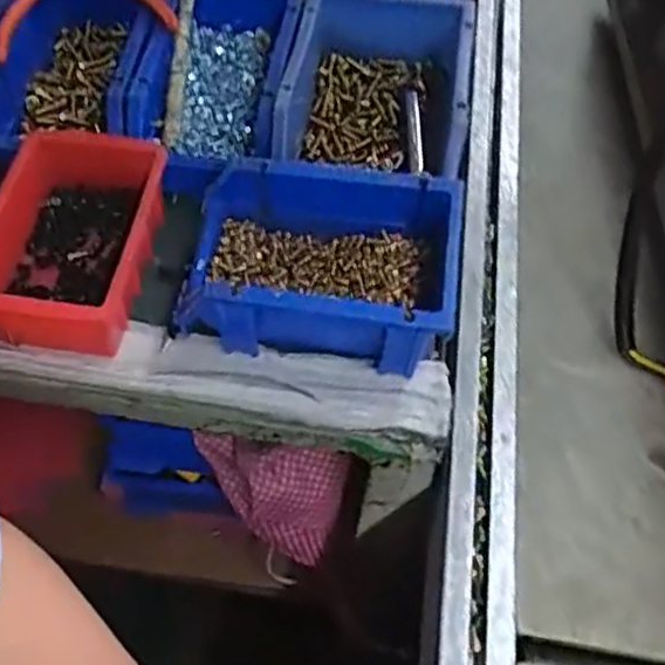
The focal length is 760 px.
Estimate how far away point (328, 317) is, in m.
0.43
